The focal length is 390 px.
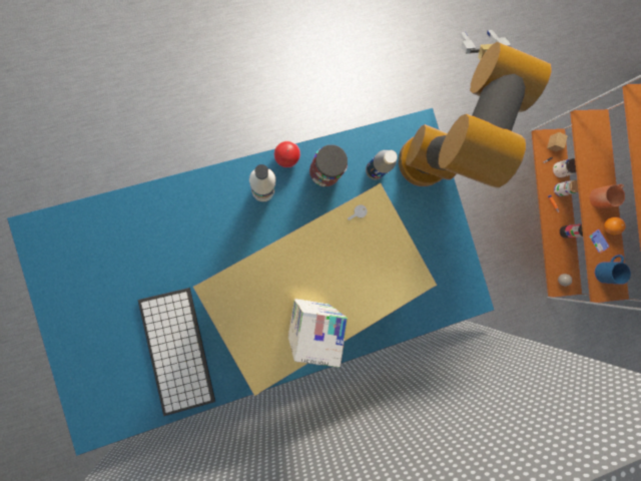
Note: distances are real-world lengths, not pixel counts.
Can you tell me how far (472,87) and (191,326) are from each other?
0.883 m

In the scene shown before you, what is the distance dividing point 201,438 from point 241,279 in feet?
1.726

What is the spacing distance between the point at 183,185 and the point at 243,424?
0.650 m

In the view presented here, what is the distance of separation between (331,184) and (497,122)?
17.60 inches

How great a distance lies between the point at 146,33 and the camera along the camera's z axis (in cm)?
168.1

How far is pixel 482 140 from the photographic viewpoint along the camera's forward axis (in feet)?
2.337

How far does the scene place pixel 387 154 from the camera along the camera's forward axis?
3.143ft

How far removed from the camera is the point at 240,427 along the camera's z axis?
101.7 cm

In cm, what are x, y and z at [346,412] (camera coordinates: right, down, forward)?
(6.0, 40.6, 92.1)

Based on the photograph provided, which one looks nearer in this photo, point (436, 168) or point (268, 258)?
point (268, 258)

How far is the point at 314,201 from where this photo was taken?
1073 mm

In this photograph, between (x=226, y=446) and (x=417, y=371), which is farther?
(x=417, y=371)

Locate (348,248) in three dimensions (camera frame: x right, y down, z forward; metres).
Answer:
(0.058, 0.016, 0.813)

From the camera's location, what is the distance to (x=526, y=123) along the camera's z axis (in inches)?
74.75

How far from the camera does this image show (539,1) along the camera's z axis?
76.47 inches

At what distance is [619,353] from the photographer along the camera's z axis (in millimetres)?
1902

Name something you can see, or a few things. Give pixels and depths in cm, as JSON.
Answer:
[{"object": "bottle", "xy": [381, 164], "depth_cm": 98.6}, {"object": "box", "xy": [316, 333], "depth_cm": 60.1}, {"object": "jar", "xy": [329, 165], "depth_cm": 95.9}]

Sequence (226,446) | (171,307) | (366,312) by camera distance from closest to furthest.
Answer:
(366,312) < (226,446) < (171,307)
